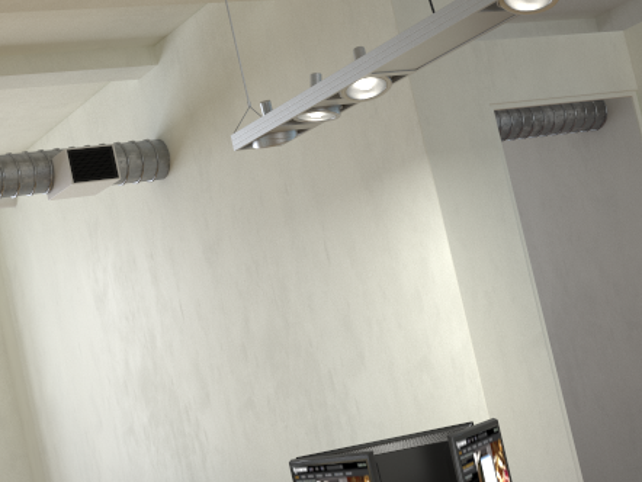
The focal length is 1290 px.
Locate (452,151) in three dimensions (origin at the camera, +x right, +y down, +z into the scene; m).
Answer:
(0.73, -0.50, 7.77)

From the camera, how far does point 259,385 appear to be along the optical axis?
9330 millimetres

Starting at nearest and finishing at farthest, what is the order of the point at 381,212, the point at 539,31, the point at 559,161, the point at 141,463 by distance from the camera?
the point at 381,212 → the point at 141,463 → the point at 539,31 → the point at 559,161

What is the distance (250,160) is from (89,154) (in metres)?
1.23

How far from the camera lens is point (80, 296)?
11.6m

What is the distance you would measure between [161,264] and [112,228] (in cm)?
85

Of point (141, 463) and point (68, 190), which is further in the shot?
point (141, 463)

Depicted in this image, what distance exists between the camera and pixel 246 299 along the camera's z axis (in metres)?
9.34

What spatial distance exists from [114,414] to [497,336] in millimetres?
4705

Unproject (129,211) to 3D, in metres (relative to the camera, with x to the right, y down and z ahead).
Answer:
(-1.57, -0.25, 10.61)

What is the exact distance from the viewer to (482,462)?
5.45 metres

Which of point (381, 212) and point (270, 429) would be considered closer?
point (381, 212)

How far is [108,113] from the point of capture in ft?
35.2

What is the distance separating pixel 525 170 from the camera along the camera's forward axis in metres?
13.6

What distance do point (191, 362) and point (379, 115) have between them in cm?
303

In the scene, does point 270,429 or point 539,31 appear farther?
point 539,31

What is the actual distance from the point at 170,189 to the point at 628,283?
4.88m

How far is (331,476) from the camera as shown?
541 cm

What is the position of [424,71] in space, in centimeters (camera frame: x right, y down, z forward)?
(57, -97, 779)

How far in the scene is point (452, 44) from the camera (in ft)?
18.9

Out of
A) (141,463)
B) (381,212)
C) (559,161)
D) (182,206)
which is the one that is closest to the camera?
(381,212)

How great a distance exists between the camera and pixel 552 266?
13467 mm

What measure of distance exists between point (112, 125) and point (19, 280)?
2715mm
